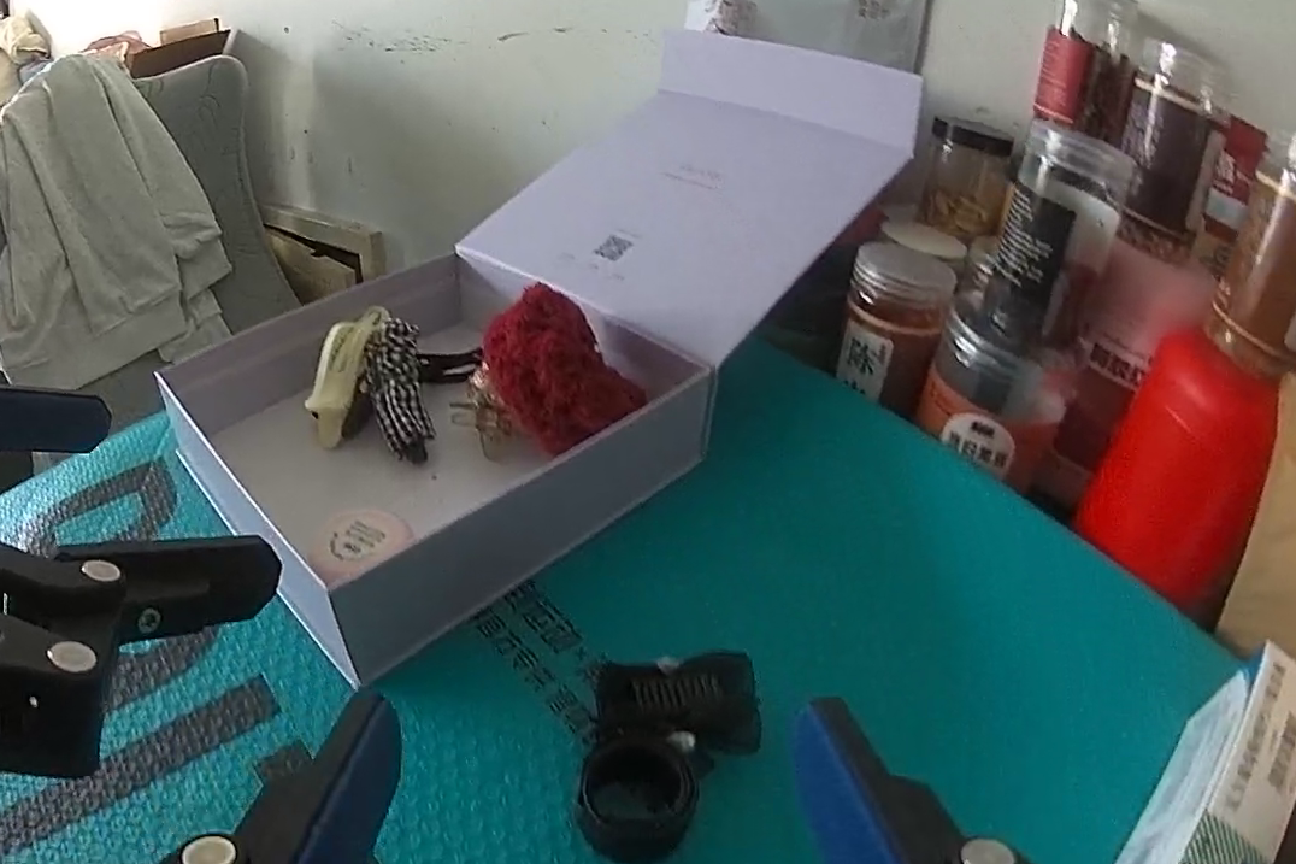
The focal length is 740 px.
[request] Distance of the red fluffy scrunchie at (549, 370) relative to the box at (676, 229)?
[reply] That's roughly 155 millimetres.
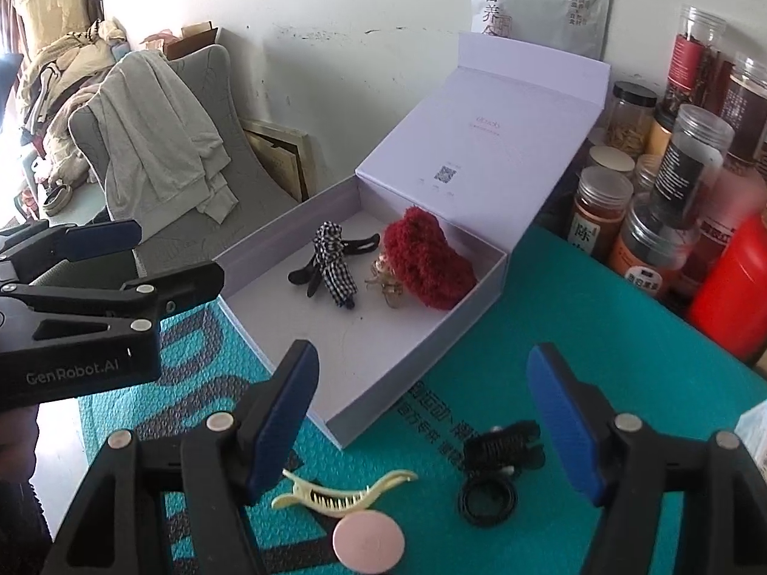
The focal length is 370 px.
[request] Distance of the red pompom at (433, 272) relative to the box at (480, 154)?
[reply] That's roughly 167 millimetres.
